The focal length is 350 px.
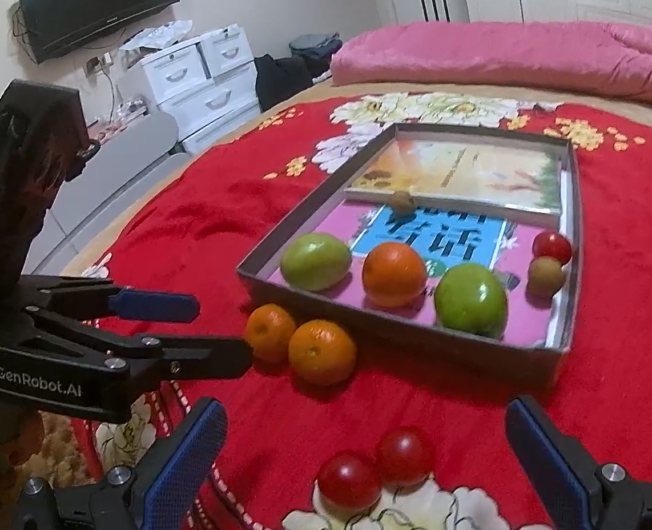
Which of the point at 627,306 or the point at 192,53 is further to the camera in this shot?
the point at 192,53

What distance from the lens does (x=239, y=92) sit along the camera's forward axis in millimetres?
1499

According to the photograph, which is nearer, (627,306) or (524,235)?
(627,306)

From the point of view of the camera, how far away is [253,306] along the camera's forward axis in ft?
0.88

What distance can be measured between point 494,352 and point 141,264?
1.220 ft

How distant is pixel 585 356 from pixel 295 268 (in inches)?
7.61

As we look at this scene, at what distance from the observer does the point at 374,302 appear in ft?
0.76

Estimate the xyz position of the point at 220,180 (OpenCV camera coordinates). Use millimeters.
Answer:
(-155, -125, 487)

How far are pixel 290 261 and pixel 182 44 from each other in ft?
4.91

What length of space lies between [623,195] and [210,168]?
55.8 cm

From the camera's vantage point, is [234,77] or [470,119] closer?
[470,119]

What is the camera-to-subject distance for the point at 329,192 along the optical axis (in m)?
0.34

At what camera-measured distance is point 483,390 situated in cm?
16.9

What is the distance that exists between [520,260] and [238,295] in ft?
0.73

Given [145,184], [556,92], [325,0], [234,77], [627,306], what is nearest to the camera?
[627,306]

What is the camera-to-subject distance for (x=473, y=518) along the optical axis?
0.390 feet

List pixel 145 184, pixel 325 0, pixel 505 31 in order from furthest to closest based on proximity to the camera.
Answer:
1. pixel 325 0
2. pixel 145 184
3. pixel 505 31

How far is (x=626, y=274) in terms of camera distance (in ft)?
0.60

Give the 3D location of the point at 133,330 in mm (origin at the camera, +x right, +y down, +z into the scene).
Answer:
(-188, 58, 298)

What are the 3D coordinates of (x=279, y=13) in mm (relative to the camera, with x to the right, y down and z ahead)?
(-376, -1741, 1955)

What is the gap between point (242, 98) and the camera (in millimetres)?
1516

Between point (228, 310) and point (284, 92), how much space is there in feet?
5.38

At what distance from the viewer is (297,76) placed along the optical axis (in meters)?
1.64
